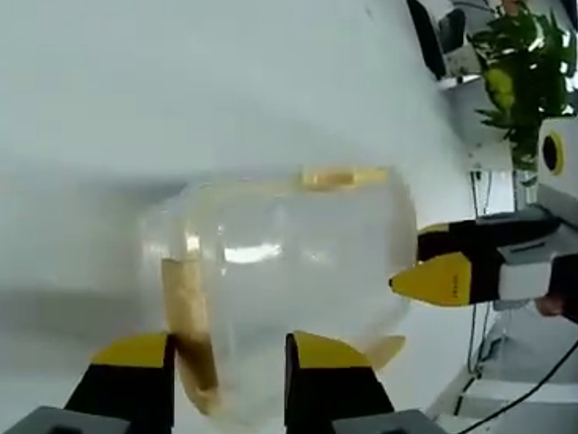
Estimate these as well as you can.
in the picture how much farther away point column 291, row 147 is than point column 253, row 211
A: 4.4 cm
B: 2.0 cm
A
I need to know which of point column 55, row 101 and point column 468, row 191 is farther from the camera.
A: point column 55, row 101
B: point column 468, row 191
B
Estimate the extra distance from the camera to point column 341, row 99 compared with point column 109, row 98.
A: 4.2 cm
B: 8.0 cm
C: 2.2 cm
D: 15.5 cm
D
In this picture, how far from the camera is point column 41, row 38?
A: 20.3 cm
B: 12.0 cm
C: 7.1 cm
B
What is the direct line distance between point column 291, row 147 and point column 55, row 101?
A: 16.9 cm
B: 25.1 cm
A
In three-dimensional space, how far apart are point column 468, row 191 and point column 253, row 211?
A: 61.7 cm
B: 134.3 cm
C: 28.3 cm
A
